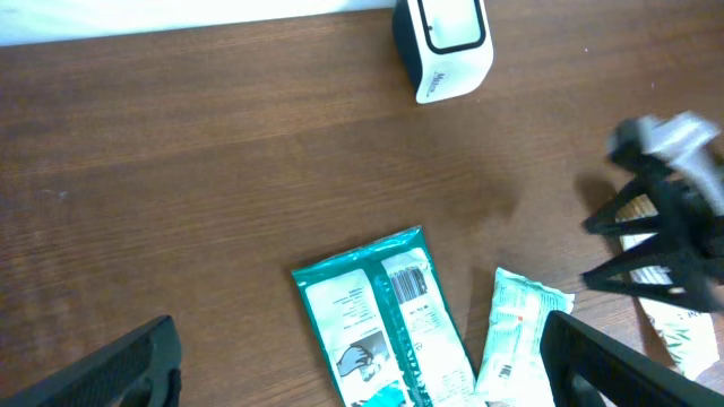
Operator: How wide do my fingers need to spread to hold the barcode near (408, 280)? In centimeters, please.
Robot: about 3.3 centimetres
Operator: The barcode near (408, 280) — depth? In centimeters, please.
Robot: about 36.8 centimetres
